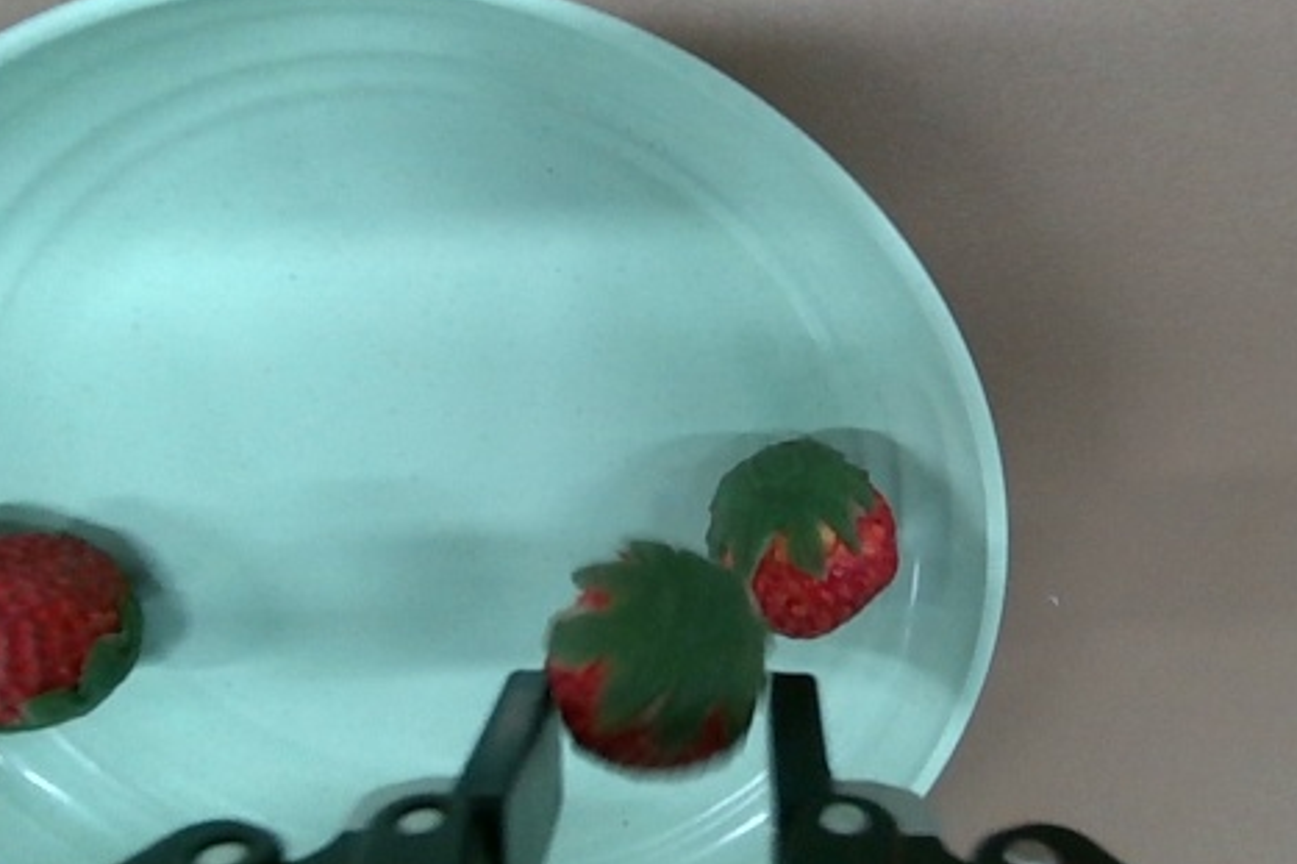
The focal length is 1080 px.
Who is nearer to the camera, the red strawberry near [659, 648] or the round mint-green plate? the red strawberry
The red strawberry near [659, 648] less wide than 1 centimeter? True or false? false
